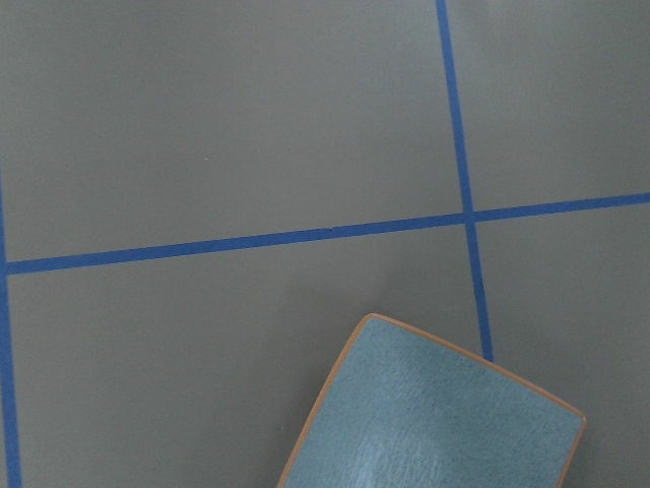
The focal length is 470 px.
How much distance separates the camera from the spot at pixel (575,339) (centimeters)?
45.6 centimeters

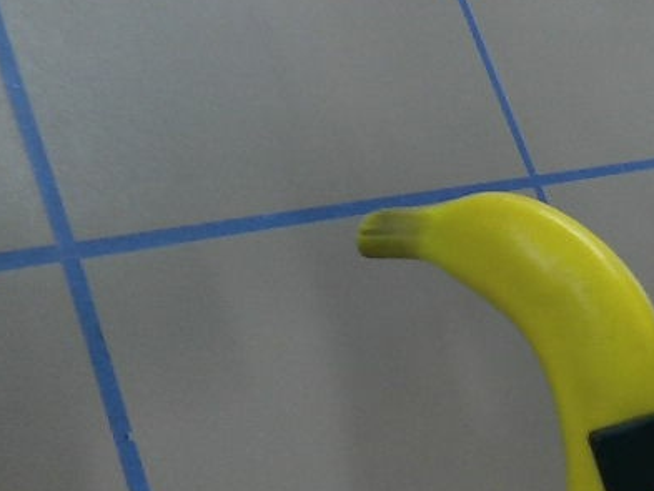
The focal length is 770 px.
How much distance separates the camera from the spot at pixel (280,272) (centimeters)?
45.4 centimeters

